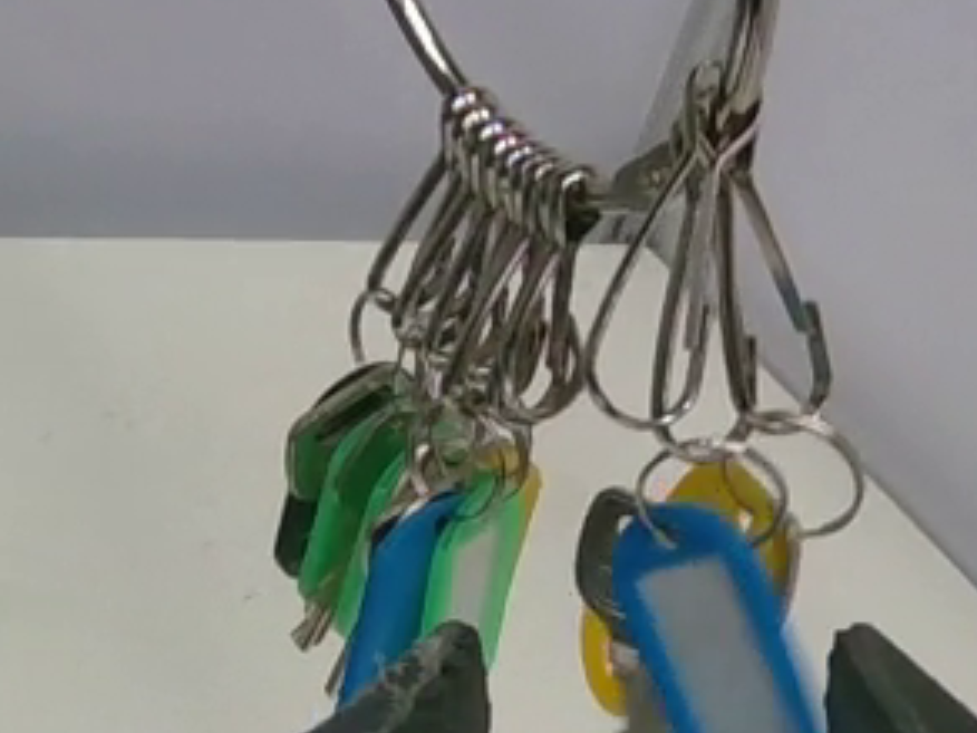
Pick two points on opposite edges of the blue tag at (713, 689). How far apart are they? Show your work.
True size ≈ 1.8 cm
Endpoints: (666, 709), (792, 656)
Apparent size = √((792 − 666)² + (709 − 656)²) = 137 px
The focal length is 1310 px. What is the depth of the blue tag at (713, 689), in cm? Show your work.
Depth = focal length × true size ÷ apparent size = 1310 × 1.8 ÷ 137 = 17.2 cm
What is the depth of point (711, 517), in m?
0.16
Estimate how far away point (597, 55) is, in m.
0.94
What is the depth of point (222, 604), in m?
0.57
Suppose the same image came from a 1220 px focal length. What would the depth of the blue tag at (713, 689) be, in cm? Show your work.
Depth = focal length × true size ÷ apparent size = 1220 × 1.8 ÷ 137 = 16.0 cm
